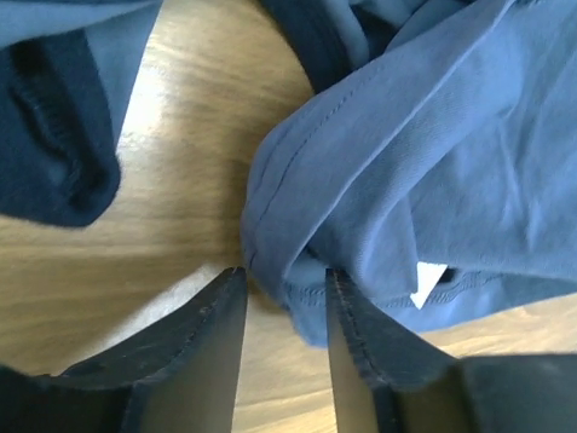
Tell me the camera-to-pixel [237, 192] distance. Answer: The depth is 16.3 centimetres.
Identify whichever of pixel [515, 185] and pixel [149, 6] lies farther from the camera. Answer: Pixel [515, 185] is further away.
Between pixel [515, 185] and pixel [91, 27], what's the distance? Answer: 13.5 centimetres or so.
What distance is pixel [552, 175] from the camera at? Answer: 15.4 centimetres, roughly.
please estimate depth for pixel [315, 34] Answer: About 16.1 centimetres.
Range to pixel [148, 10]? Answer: Pixel [148, 10] sits about 13.0 centimetres away.
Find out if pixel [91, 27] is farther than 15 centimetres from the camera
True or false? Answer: False.
